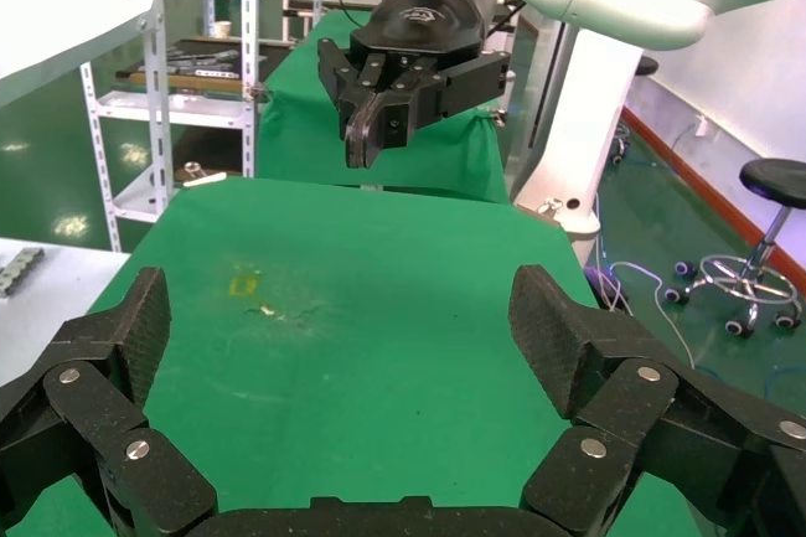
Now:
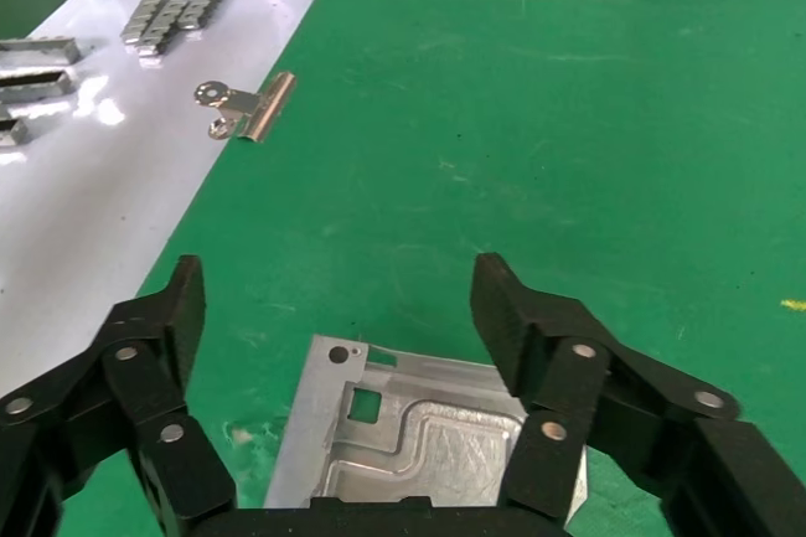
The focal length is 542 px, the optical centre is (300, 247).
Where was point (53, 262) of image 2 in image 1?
out of view
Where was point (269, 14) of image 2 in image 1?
[71, 288]
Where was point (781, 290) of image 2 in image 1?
out of view
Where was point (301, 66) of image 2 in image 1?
hidden
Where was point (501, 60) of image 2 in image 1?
[199, 395]
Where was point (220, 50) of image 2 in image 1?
[19, 321]
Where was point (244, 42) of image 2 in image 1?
[43, 315]
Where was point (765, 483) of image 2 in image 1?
on the gripper
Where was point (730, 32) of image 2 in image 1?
[350, 382]
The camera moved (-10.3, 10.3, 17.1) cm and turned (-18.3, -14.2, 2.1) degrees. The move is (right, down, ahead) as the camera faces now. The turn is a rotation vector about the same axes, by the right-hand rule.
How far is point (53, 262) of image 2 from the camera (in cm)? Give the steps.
Same point in image 1: out of view, so can't triangulate
Depth by eye ~ 48.4 cm
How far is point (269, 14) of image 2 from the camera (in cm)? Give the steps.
Same point in image 1: (71, 288)
Lens distortion: small
Corrected for the turn = (71, 288) rotated by (18.3, 14.2, -2.1) degrees = (213, 120)
Parallax in y = 120 - 14 = 106 px
Pixels from centre = 120 - 247 = -127 px
Depth = (focal length * move down - pixels from centre * move ahead) / parallax = (542 * 10.3 - (-127) * 17.1) / 106 = (5582.6 - (-2171.7)) / 106 = 7754.3 / 106 = 73.2 cm
